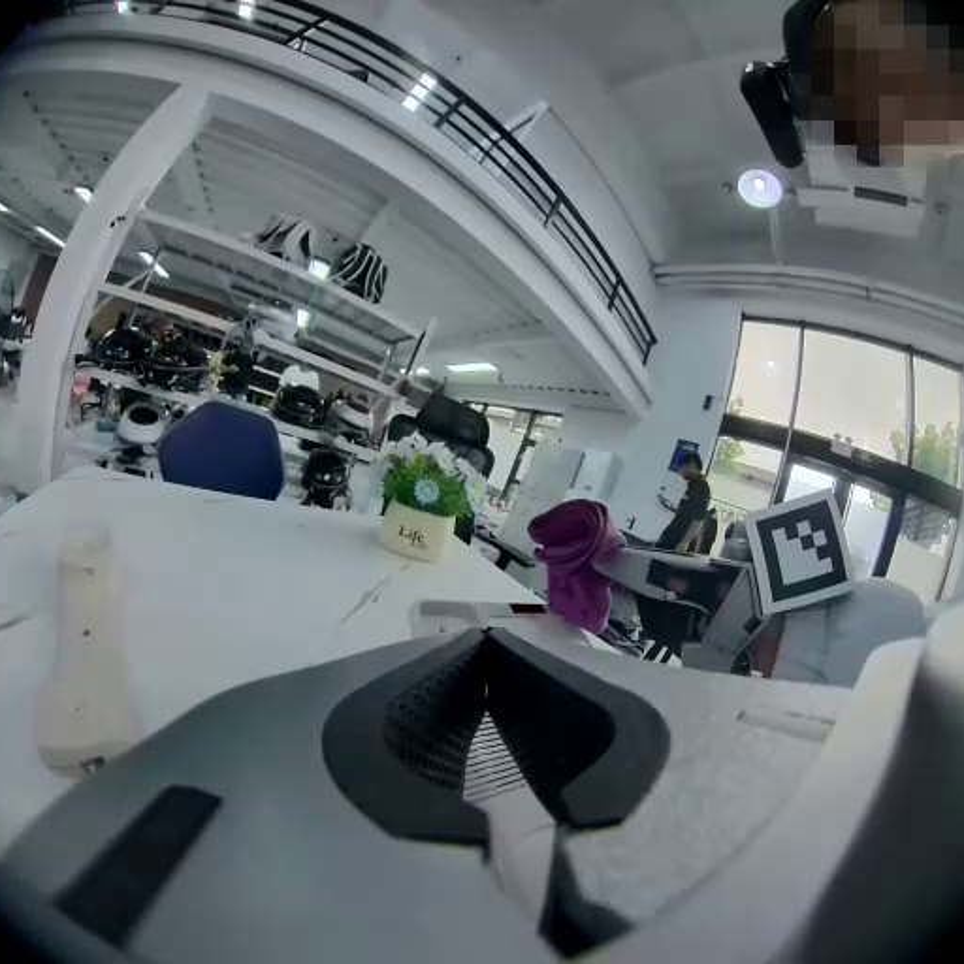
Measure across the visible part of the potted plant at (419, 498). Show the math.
Physical span ≈ 14.2 cm
Opposite edges: (380, 471), (454, 523)
Span in the image = √((454 - 380)² + (523 - 471)²) = 90 px
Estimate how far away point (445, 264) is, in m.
2.328
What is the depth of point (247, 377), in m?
3.576
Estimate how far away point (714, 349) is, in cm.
306.9
